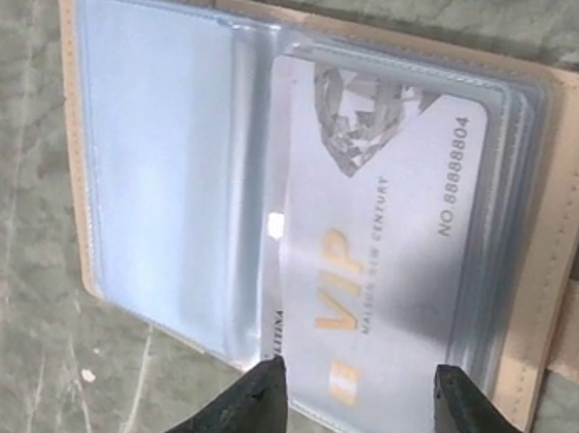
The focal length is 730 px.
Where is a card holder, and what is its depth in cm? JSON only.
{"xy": [333, 169], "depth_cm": 16.2}
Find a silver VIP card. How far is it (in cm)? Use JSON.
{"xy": [379, 139], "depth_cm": 15.2}
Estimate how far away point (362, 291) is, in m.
0.168
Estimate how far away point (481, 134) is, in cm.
14.0
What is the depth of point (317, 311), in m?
0.178
